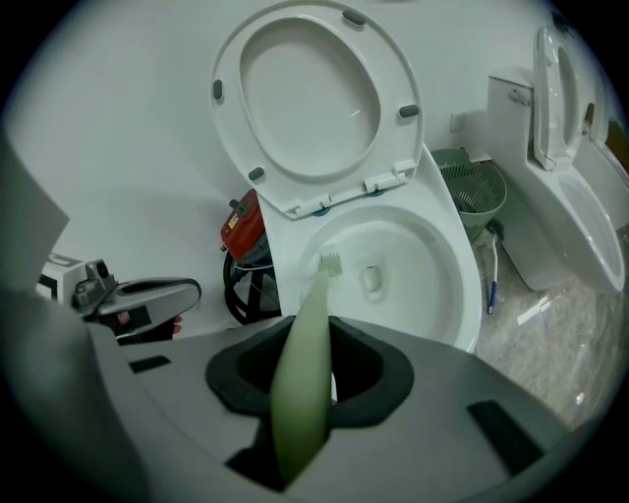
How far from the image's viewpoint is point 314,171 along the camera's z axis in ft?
0.926

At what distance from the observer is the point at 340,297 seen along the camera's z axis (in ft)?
1.303

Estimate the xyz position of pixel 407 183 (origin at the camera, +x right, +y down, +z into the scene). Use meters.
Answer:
(0.212, -0.146, 0.291)

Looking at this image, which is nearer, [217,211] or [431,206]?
[431,206]

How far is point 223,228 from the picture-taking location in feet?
1.821

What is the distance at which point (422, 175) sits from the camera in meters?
0.262

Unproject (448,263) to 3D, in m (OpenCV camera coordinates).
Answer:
(0.246, 0.030, 0.217)

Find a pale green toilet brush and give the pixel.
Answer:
(305,363)

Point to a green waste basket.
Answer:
(475, 187)

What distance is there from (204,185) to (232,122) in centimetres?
66.6

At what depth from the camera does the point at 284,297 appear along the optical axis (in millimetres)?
305

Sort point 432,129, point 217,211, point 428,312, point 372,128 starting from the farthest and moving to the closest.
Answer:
point 217,211 → point 432,129 → point 428,312 → point 372,128

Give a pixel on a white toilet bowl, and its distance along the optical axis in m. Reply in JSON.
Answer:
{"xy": [451, 246], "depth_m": 0.207}

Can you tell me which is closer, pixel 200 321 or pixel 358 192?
pixel 358 192

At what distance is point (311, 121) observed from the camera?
0.234 metres

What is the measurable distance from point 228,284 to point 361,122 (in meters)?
0.763

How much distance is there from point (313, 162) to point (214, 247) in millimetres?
666

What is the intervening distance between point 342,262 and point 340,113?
36.8cm

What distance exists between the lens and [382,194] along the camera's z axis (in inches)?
12.34

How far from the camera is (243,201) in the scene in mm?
554
